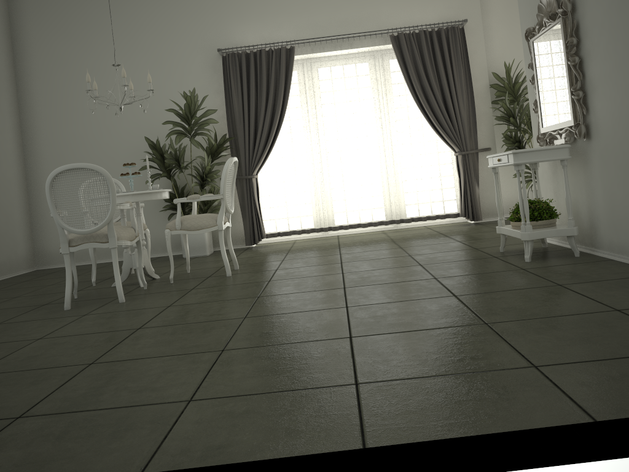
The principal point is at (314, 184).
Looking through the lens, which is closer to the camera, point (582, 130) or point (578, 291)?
point (578, 291)

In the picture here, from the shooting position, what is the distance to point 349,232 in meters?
7.55

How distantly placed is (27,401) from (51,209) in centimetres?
217

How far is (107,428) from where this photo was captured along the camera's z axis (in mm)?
1734

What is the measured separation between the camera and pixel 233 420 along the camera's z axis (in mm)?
1688

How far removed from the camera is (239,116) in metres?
7.12

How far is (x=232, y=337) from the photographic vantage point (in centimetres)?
269

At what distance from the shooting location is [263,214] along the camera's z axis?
7.31 metres

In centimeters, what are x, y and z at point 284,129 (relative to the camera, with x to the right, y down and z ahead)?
(-41, -75, 731)

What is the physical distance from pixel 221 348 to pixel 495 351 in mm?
1217

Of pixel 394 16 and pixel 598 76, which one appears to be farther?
pixel 394 16

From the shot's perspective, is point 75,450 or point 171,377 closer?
point 75,450

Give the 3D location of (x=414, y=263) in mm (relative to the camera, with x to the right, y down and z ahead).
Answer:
(806, 635, 4350)

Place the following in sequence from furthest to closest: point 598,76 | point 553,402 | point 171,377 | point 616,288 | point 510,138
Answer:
point 510,138, point 598,76, point 616,288, point 171,377, point 553,402

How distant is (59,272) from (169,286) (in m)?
2.88

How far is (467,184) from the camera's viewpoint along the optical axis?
6.91 metres

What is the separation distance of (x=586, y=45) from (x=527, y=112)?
3.78 m

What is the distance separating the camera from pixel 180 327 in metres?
3.04

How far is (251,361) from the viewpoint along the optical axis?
89.2 inches

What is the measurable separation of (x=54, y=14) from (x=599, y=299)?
24.5ft

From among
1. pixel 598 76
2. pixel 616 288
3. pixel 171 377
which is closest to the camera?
pixel 171 377

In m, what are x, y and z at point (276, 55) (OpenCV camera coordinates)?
(-0.50, -1.70, 7.15)

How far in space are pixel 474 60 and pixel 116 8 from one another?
491 cm
